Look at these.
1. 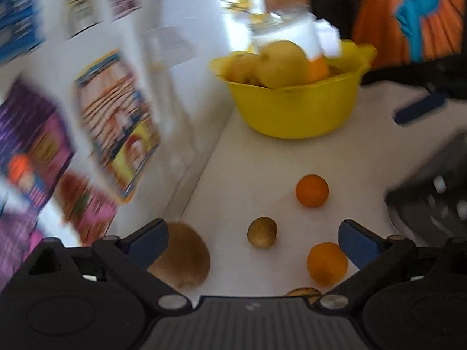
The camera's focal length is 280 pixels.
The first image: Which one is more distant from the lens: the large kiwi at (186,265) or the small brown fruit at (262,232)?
the small brown fruit
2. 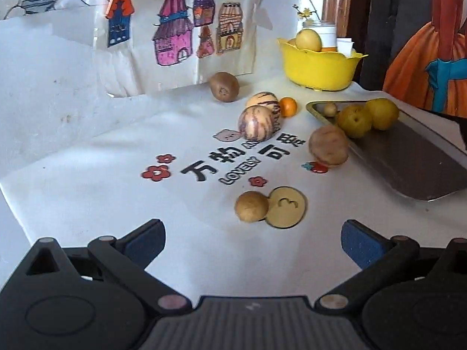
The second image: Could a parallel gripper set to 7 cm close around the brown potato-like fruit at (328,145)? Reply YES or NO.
YES
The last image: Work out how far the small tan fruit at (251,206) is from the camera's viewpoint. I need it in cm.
approximately 21.7 cm
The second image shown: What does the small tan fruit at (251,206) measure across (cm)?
approximately 2.8 cm
